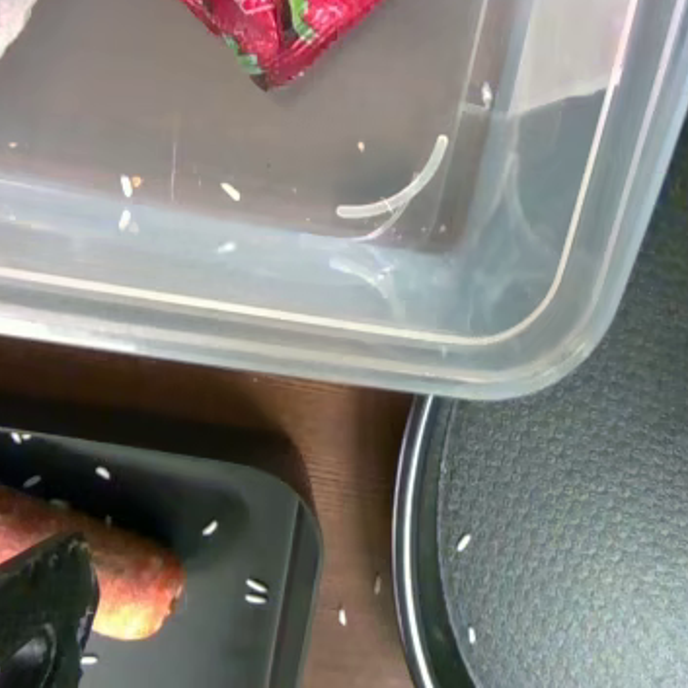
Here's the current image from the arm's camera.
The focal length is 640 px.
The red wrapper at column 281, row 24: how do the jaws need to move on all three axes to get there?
Roughly 32 millimeters to the left, 73 millimeters up and 114 millimeters forward.
